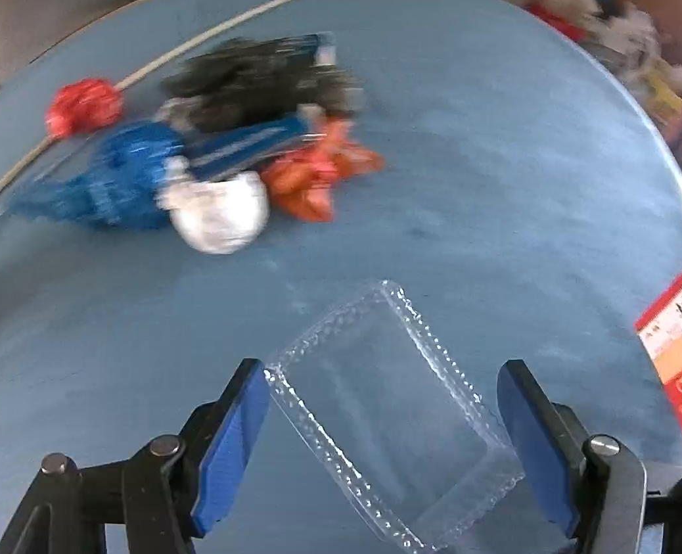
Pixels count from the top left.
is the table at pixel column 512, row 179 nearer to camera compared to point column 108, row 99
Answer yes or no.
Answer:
Yes.
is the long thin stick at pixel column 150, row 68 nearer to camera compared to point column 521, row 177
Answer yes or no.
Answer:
No.
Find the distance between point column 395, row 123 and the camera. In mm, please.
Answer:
Around 271 millimeters.
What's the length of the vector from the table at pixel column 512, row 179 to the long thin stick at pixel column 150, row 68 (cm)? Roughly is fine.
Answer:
Straight line: 35 centimeters.
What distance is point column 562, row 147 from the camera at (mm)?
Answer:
257 millimeters, roughly.
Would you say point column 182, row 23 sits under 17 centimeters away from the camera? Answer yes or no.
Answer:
No.
